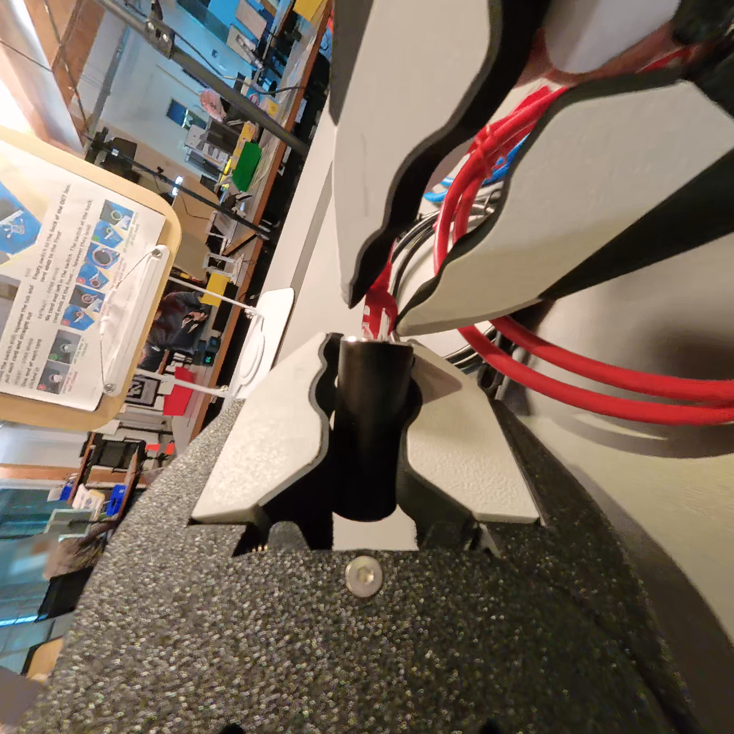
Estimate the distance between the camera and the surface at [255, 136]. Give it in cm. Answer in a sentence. From the lens, the surface at [255, 136] is about 209.2 cm away.
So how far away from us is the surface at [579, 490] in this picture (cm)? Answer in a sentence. Seen from the camera, the surface at [579, 490] lies at a depth of 6.7 cm.
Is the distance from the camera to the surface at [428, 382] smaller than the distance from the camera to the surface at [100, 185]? yes
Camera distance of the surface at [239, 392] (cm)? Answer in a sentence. The camera is separated from the surface at [239, 392] by 47.9 cm.
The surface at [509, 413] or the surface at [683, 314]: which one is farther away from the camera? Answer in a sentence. In this photo, of the surface at [509, 413] and the surface at [683, 314], the more distant one is the surface at [683, 314].
